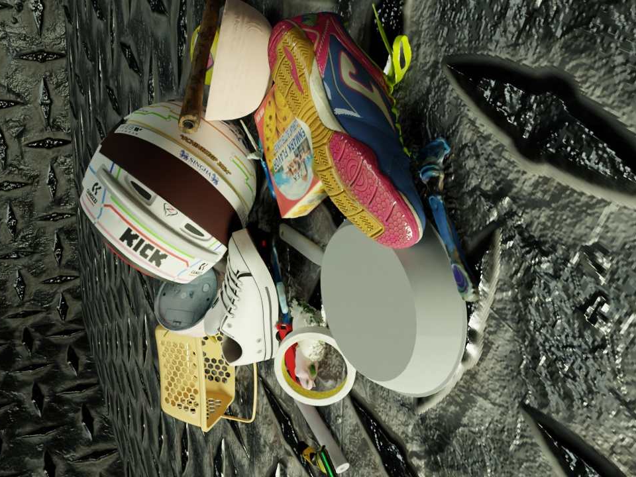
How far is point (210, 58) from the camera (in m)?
0.920
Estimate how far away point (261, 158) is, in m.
0.766
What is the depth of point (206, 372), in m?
0.972
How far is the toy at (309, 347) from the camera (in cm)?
75.5
